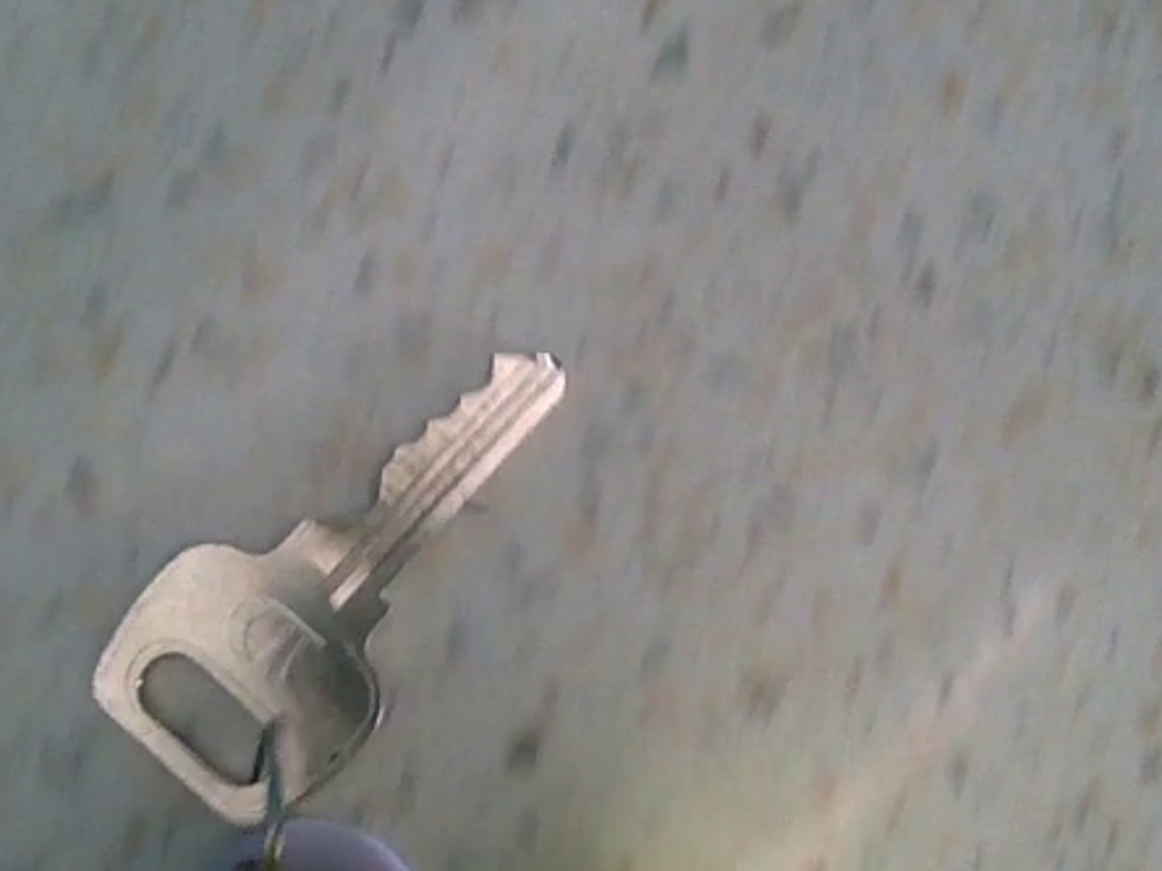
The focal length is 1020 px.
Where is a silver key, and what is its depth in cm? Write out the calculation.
Pixel: (273, 626)
Opposite edges: (165, 762), (541, 354)
Apparent size = √((541 - 165)² + (762 - 354)²) = 555 px
True size ≈ 5.3 cm
Depth = focal length × true size / apparent size = 1020 × 5.3 / 555 = 9.7 cm
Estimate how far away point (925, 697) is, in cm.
10.4
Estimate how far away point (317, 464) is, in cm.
9.7
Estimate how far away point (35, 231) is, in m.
0.095
